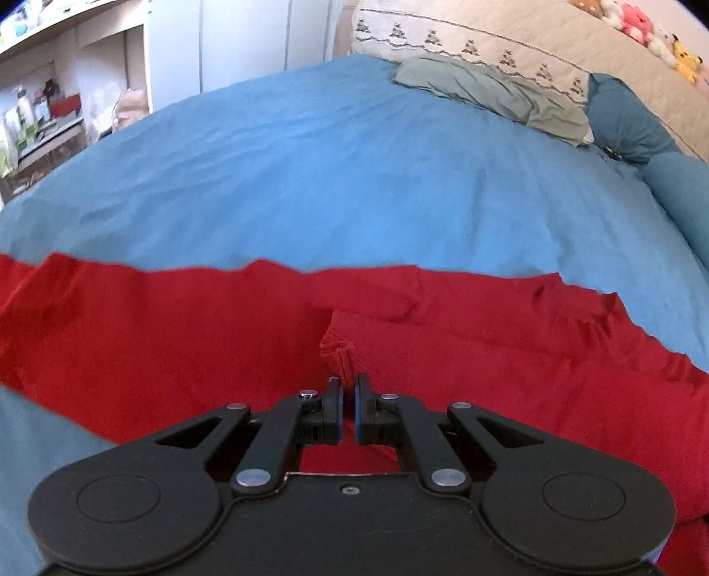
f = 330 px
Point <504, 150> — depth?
528 millimetres
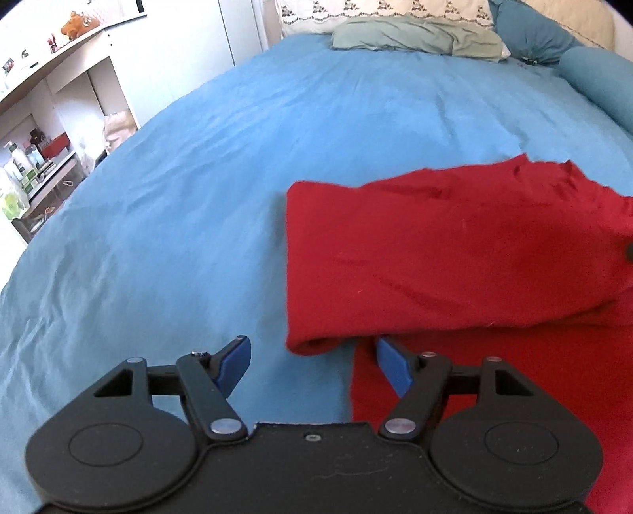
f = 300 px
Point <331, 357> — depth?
161 millimetres
